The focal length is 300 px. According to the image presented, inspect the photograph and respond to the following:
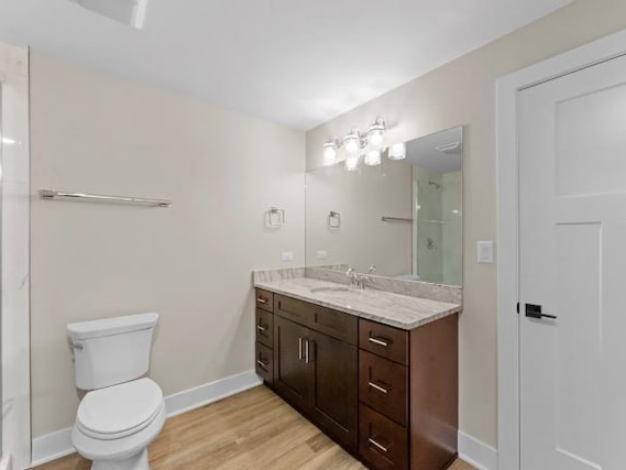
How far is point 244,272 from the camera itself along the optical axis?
2609 mm

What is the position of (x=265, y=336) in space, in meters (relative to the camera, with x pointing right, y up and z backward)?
(-0.38, -0.84, -2.51)

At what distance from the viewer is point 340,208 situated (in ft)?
8.82

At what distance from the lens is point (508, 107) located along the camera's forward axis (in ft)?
5.01

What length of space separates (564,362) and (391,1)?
6.02 ft

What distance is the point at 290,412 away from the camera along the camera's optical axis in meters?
2.20

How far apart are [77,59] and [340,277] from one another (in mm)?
2305

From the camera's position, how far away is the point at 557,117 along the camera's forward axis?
1383mm

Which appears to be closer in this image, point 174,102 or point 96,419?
point 96,419

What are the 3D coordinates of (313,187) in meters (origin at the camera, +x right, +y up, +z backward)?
(0.01, 0.46, -2.92)

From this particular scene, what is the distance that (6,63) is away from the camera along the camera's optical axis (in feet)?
5.62

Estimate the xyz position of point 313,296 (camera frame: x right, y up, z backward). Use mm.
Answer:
(5, -415, -2034)

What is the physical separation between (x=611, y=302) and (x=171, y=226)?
2.54 metres

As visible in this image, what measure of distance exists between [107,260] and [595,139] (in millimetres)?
2737

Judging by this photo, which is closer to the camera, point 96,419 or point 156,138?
point 96,419

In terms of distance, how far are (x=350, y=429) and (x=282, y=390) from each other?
2.51 ft

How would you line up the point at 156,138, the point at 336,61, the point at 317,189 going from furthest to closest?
the point at 317,189
the point at 156,138
the point at 336,61

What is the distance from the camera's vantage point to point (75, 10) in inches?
57.9

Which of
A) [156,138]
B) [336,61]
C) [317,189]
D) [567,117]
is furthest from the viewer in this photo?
[317,189]

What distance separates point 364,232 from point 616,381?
165 centimetres

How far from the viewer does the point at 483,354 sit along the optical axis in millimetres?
1631

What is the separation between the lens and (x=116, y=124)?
205 cm

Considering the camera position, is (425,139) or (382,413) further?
(425,139)
